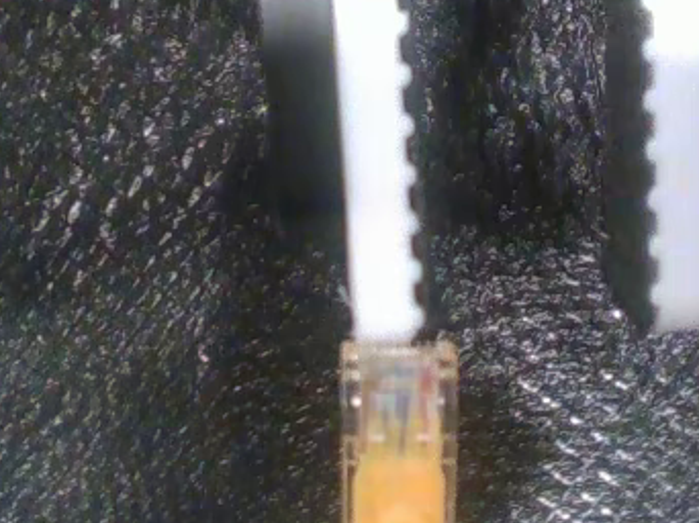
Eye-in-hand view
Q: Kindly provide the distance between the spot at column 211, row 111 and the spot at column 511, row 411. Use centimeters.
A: 14.0 cm
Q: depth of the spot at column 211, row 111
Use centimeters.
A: 41.8 cm
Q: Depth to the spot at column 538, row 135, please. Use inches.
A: 16.2 in
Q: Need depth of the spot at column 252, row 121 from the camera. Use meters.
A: 0.417 m
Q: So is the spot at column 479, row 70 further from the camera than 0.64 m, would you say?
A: no
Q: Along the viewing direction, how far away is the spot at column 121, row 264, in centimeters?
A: 41.5 cm
